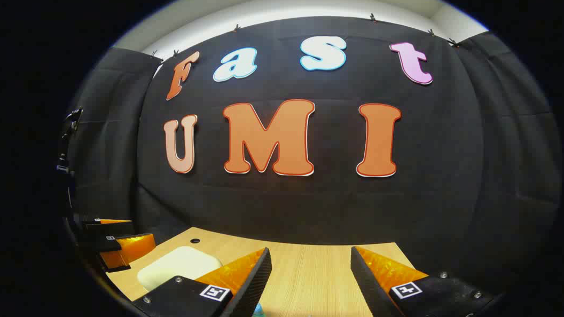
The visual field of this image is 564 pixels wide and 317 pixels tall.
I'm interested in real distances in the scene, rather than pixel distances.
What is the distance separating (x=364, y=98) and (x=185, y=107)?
2.537 ft

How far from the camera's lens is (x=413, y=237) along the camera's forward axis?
54.8 cm

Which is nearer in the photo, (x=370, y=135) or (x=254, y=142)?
(x=370, y=135)

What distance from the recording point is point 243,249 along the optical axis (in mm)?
656

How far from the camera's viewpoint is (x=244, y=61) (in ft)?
2.02

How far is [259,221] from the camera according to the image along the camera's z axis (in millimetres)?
716

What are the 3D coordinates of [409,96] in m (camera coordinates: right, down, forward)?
(0.470, -0.290, 0.482)

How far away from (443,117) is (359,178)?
0.48 m

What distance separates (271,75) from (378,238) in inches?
35.71

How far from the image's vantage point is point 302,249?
0.64m

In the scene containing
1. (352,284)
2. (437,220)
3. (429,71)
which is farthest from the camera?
(437,220)

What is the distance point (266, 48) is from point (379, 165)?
0.71 metres

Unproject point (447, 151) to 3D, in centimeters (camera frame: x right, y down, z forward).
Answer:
(67.1, -5.9, 46.2)

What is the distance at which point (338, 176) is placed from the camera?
599 mm

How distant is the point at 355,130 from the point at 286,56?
0.43 meters

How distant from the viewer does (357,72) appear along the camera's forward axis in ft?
1.71

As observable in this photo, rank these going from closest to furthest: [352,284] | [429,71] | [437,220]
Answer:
[352,284]
[429,71]
[437,220]

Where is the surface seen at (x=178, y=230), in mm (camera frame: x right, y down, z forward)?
(-661, 469, 833)

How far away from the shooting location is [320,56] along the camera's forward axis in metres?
0.55

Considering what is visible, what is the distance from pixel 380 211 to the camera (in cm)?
58.3

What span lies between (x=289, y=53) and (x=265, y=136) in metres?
0.40

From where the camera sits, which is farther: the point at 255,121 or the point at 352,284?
the point at 255,121

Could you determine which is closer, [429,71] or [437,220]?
[429,71]
